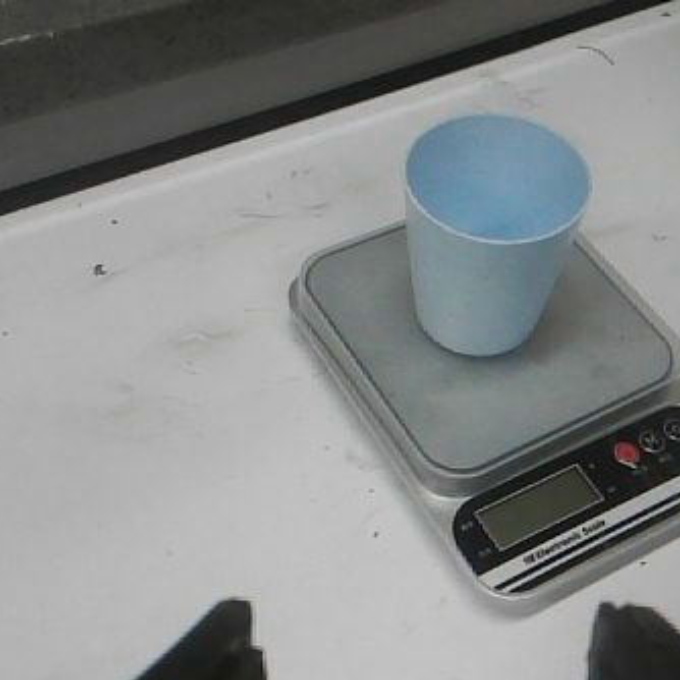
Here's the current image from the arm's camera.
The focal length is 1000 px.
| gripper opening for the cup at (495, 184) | 65 mm |
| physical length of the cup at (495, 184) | 99 mm |
